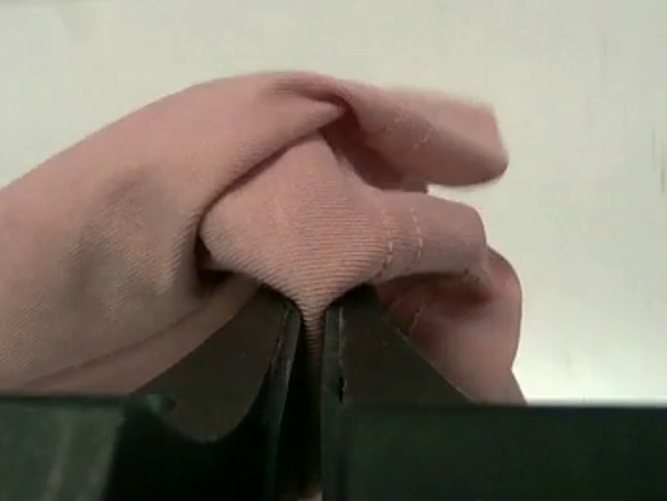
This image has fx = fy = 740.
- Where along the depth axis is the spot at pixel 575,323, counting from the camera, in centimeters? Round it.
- 41 cm
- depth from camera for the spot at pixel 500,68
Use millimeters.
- 490 mm
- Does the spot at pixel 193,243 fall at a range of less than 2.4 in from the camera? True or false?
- False
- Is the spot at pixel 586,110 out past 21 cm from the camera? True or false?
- True
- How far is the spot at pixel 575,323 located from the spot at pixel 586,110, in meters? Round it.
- 0.14 m
